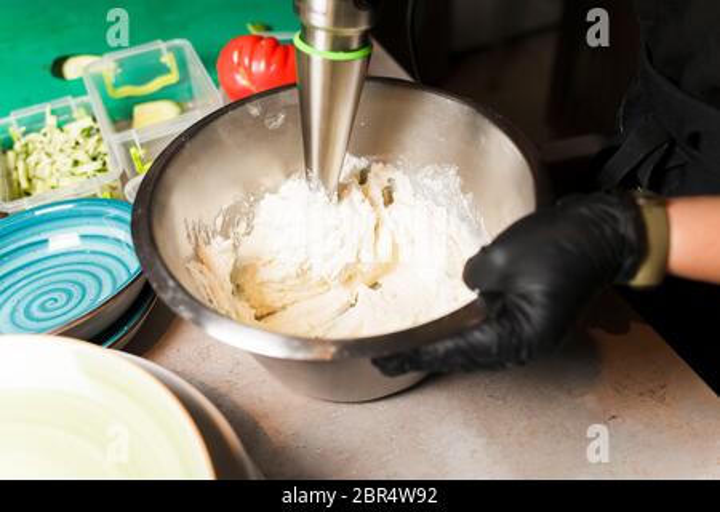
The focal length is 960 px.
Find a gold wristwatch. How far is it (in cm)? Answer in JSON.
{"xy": [653, 240], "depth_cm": 66.7}
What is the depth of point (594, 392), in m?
0.75
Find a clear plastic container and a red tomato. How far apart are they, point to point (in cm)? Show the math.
Clear plastic container: at (148, 87), depth ≈ 101.8 cm
Red tomato: at (255, 66), depth ≈ 95.3 cm
Offset across the image ≈ 12.1 cm
Depth offset = 101.8 - 95.3 = 6.5 cm
Total distance = sqrt(offset across the image^2 + depth offset^2) = sqrt(12.1^2 + 6.5^2) = 13.7 cm
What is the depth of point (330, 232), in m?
0.82
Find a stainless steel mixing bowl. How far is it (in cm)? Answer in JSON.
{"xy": [274, 156], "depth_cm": 83.0}
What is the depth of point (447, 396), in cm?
75.1
